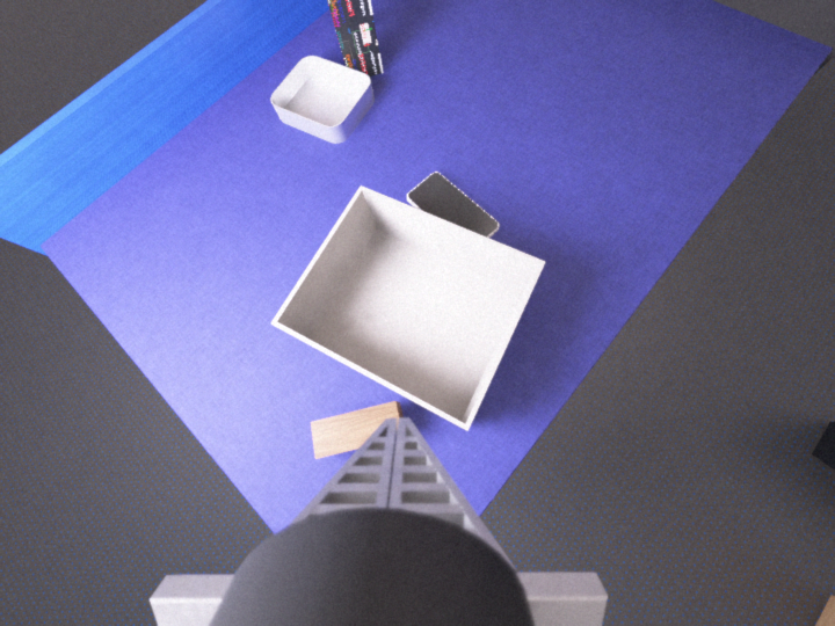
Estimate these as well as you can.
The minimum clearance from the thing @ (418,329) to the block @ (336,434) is 1.0 cm.
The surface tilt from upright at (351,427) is 90 degrees.
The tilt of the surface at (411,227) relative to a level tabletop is 90 degrees.
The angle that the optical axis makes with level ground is 73 degrees.
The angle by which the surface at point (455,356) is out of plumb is 90 degrees.
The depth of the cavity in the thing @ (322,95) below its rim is 3.2 cm.
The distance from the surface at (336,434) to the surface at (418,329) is 16.6 cm.
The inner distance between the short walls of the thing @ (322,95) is 14.2 cm.
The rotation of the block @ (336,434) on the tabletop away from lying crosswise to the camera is 13 degrees.
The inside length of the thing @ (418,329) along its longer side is 23.5 cm.
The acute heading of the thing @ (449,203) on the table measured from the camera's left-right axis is 48 degrees.
